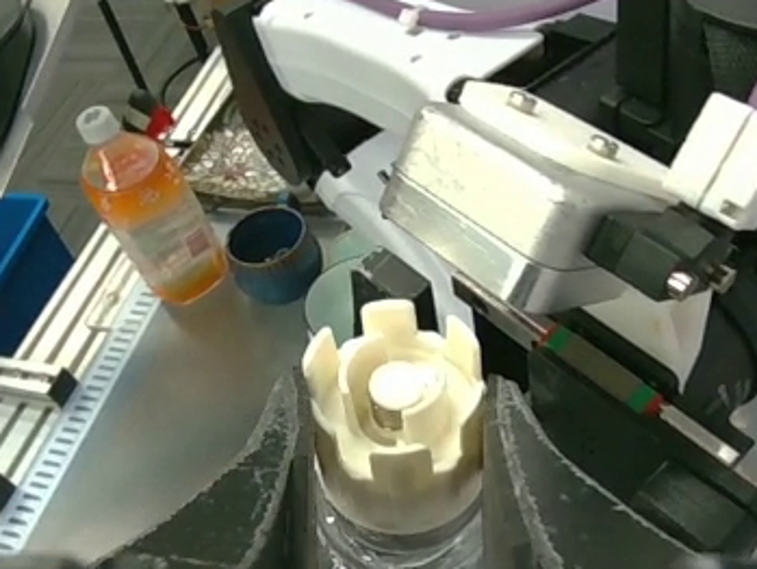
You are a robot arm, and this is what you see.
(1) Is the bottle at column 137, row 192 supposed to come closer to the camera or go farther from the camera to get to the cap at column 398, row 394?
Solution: closer
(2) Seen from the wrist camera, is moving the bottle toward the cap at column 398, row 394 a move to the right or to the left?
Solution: right
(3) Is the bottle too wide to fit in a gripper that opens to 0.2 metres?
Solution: no
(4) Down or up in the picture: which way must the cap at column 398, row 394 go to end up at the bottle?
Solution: up
